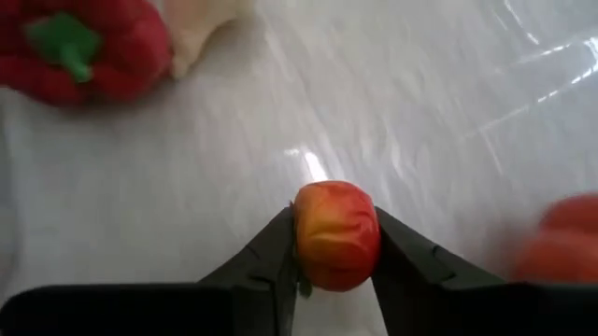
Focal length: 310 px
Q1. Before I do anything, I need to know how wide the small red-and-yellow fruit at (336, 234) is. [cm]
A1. 2.3 centimetres

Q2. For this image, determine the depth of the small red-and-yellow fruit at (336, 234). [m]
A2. 0.080 metres

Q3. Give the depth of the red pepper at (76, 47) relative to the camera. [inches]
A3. 4.4 inches

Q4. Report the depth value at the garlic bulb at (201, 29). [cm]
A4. 13.9 centimetres

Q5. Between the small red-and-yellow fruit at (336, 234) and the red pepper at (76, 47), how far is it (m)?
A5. 0.115 metres

